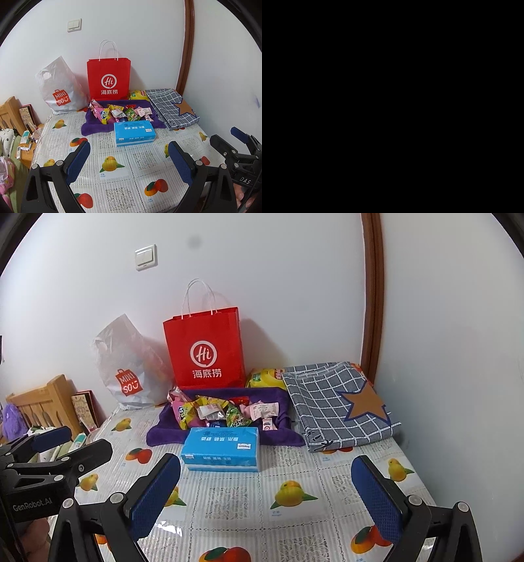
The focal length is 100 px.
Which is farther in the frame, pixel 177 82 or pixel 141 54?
pixel 177 82

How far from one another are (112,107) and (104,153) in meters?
0.23

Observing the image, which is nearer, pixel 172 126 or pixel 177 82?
pixel 172 126

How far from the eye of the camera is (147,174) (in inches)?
11.41

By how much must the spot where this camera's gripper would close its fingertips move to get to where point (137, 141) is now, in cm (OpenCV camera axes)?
(3.1, 7.1, 24.8)

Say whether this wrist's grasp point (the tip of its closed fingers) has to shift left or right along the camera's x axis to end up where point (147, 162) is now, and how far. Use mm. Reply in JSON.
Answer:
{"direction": "right", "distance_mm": 67}

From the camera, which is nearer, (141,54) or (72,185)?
(72,185)

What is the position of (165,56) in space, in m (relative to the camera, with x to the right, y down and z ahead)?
(0.262, -0.416, 0.610)

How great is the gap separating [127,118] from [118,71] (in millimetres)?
246

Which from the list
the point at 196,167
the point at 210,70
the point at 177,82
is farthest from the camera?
the point at 177,82

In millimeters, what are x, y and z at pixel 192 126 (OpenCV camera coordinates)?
(376, 74, 505)

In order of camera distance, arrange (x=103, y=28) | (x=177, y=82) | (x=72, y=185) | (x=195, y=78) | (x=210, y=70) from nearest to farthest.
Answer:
(x=72, y=185), (x=103, y=28), (x=210, y=70), (x=195, y=78), (x=177, y=82)

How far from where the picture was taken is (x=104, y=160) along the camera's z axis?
0.33 meters

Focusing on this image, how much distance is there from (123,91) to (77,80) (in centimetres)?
31.1

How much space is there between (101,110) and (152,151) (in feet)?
0.92

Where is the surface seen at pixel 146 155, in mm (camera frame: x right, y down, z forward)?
(66, 159, 355)

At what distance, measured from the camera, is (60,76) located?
0.36 metres

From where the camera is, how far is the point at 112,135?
42.6 cm

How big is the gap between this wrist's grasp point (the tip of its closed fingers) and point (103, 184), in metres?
0.24

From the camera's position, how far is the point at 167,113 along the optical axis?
525 millimetres

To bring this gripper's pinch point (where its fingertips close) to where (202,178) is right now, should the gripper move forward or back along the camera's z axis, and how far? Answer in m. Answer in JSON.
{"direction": "back", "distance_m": 0.083}

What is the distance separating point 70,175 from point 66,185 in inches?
0.75

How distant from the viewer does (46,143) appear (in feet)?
1.08

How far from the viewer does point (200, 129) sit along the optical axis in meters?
0.49

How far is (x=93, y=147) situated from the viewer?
0.36 meters

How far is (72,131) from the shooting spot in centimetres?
41.4

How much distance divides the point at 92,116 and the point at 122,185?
33.9cm
